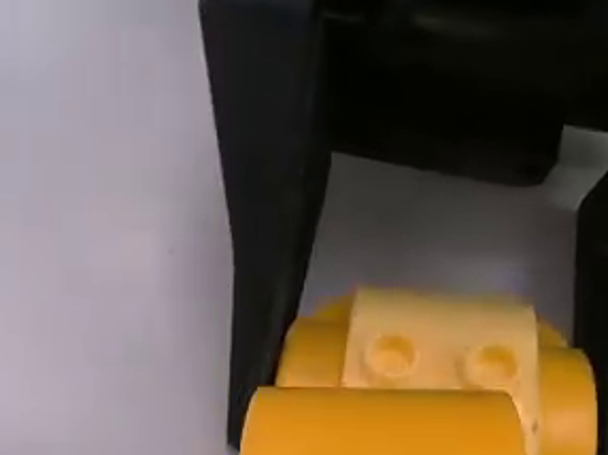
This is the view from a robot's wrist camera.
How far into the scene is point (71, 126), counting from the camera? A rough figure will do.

It's roughly 0.22 metres from the lens.

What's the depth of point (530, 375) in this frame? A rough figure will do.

That's 0.13 metres.

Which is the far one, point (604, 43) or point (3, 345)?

Point (3, 345) is the more distant one.

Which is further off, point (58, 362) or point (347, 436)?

The farther one is point (58, 362).

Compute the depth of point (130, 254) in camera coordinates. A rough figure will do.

Roughly 0.19 metres from the viewpoint.

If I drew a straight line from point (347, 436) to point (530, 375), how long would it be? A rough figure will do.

It's about 0.05 metres.

